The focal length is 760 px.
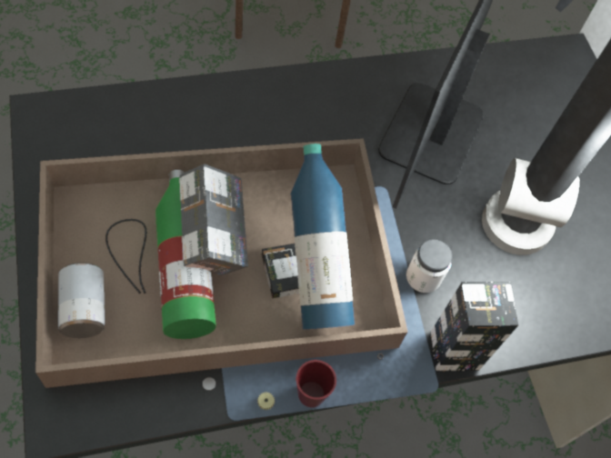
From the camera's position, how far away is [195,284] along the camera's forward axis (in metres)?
1.259

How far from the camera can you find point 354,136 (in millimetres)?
1554

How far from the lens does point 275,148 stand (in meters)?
1.428

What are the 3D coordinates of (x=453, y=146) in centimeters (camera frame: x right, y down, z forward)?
(30.2, -16.8, 155.2)

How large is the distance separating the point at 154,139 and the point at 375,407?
110.9 cm

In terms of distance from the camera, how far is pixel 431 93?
1.617 m

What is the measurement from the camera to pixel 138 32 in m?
2.829

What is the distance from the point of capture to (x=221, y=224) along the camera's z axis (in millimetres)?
1277

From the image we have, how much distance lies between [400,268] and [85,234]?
58.2cm

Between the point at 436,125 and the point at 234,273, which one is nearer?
the point at 234,273

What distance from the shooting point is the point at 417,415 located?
220.3cm

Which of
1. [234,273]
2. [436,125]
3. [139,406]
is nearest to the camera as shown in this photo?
[139,406]

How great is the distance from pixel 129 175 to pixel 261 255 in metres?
0.295

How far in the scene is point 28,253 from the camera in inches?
53.45

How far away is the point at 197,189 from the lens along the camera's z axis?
128.1cm

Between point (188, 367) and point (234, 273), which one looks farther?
point (234, 273)

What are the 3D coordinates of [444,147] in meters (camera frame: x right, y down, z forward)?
(0.283, -0.166, 1.548)

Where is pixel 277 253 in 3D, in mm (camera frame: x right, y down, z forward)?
(-50, 45, 1369)

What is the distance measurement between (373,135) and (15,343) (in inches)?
50.54

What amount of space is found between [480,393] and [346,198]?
1051 mm

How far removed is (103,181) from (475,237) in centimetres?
72.0

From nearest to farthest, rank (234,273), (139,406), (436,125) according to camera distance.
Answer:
(139,406), (234,273), (436,125)

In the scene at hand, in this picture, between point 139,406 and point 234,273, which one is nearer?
point 139,406
